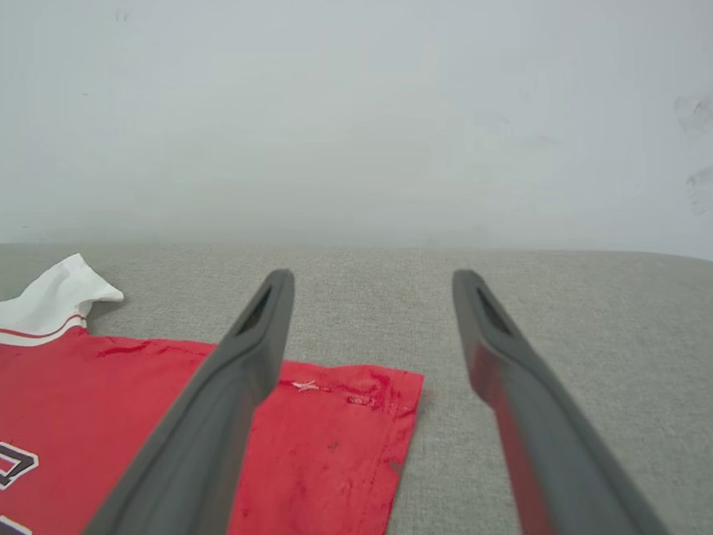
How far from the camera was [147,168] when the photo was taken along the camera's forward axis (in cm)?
64.3

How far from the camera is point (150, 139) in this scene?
0.613 meters

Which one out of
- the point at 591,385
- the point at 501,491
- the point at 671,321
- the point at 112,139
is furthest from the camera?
the point at 112,139

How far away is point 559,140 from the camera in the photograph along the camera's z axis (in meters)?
0.504

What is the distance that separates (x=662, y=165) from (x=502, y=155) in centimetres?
20.6

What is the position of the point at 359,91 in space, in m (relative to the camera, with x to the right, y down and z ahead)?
(0.004, -0.233, 0.517)

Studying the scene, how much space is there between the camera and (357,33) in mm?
480

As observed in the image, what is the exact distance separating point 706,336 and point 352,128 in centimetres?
44.8

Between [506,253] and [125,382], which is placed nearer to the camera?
[125,382]

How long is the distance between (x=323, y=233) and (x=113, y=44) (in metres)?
0.396

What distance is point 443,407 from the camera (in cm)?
25.9

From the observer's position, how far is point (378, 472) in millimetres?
224

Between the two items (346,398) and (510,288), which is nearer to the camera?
(346,398)

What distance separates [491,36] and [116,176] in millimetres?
611

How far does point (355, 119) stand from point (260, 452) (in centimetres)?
43.5

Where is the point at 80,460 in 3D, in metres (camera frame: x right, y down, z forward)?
(-0.172, 0.120, 0.248)

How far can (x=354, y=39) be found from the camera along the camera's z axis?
485 millimetres

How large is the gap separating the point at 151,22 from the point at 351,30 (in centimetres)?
27.1

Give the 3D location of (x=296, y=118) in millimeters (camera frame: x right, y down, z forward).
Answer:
(-84, -208, 551)

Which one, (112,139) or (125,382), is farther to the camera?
(112,139)

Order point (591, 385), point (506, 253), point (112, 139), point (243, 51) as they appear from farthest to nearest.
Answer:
point (112, 139) → point (243, 51) → point (506, 253) → point (591, 385)

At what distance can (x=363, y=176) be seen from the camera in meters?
0.582

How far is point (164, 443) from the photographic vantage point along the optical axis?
0.202 ft
